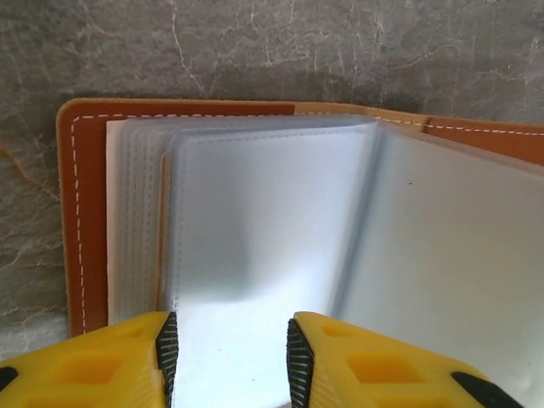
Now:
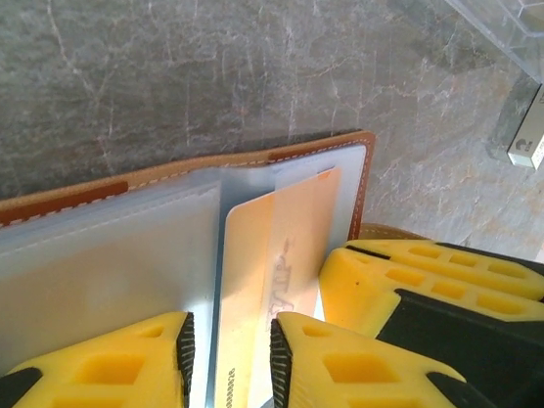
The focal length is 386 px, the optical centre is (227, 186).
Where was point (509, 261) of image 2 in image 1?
out of view
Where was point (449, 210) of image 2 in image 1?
out of view
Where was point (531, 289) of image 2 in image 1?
out of view
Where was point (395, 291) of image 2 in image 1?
moved
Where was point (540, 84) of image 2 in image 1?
out of view
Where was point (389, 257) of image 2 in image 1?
moved
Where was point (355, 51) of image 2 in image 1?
[451, 38]
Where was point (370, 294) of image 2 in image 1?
moved
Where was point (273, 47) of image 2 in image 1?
[363, 42]
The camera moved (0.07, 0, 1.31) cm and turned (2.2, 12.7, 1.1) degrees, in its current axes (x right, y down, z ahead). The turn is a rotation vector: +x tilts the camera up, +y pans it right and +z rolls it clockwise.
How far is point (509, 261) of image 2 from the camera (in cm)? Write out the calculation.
In image 1: out of view, so can't triangulate
Depth ≈ 13.0 cm
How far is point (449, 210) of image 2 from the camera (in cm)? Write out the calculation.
In image 1: out of view, so can't triangulate
Depth ≈ 23.6 cm
